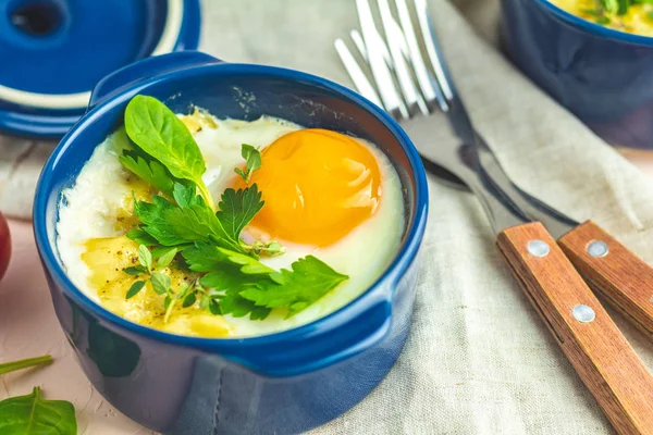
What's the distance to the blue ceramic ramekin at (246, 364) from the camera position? About 30.0 cm.
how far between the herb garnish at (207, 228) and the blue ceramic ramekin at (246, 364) About 4.8 cm.
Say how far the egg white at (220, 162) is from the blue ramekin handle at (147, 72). About 3.5 cm.
